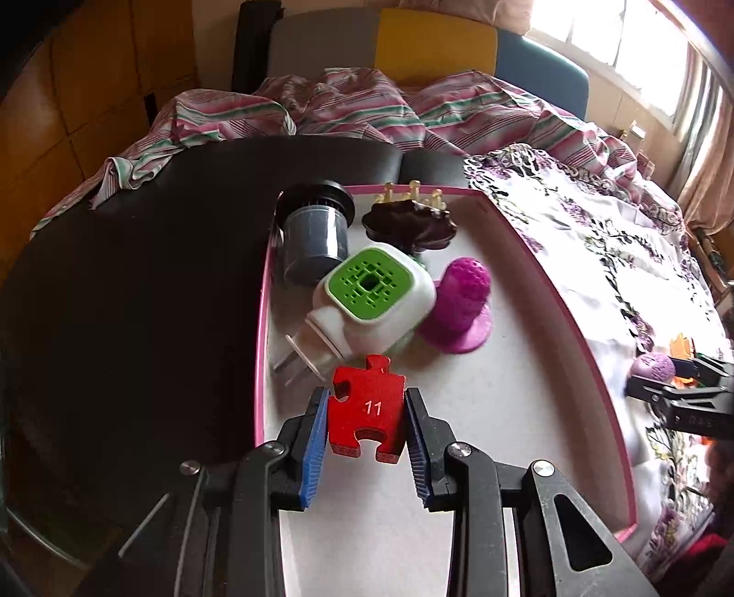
Question: Judge whether the spot at pixel 487,150 lies more than 100 cm away from the camera.
Answer: No

Question: Judge whether the spot at pixel 478,402 lies more than 30 cm away from the camera.
Answer: No

Question: Judge whether the spot at pixel 342,428 lies more than 4.4 cm away from the camera.
Answer: Yes

